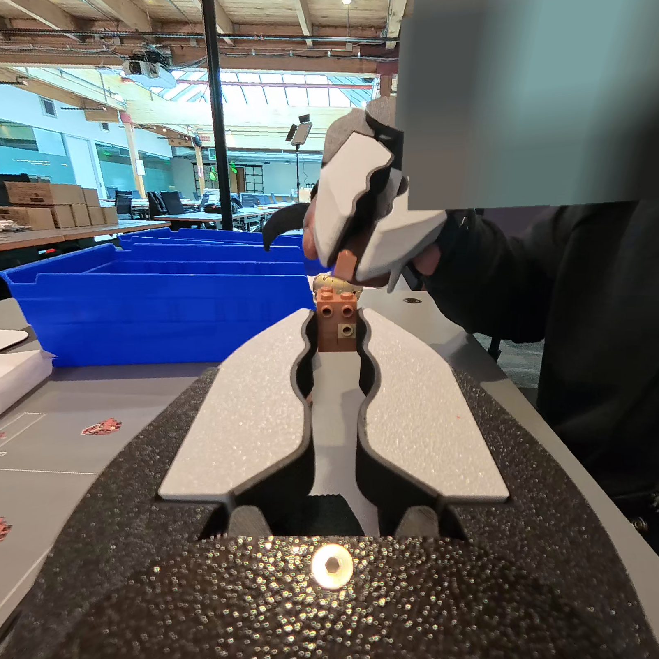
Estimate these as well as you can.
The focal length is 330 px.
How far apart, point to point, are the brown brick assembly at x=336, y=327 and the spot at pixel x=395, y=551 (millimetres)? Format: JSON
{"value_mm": 91}
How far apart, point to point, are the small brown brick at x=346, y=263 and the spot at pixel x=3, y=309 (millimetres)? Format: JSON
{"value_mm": 639}
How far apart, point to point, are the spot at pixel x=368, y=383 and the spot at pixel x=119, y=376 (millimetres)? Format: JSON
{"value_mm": 332}
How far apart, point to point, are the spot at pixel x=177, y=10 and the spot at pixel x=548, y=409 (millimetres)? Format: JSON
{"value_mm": 6702}
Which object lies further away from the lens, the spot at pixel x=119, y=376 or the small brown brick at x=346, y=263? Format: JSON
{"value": "spot at pixel x=119, y=376"}
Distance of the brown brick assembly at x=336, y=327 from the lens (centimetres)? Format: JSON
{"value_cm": 13.3}
